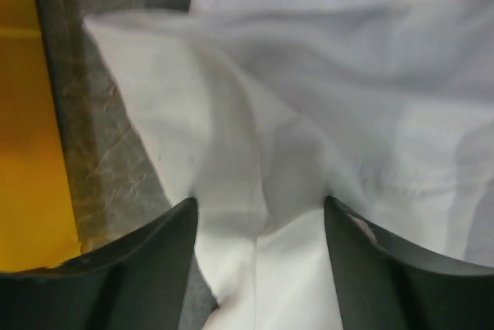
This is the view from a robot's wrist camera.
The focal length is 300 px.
- how far left-right is the yellow bin near <8, 137> relative to the hand
(Unit: mm)
- 114 millimetres left.
- Report the depth value at the white shirt near <379, 137>. (Unit: mm)
- Around 125 millimetres.
- how much left or right till im lined up with the white shirt near <379, 137>
(Unit: mm)
- About 51 millimetres right.
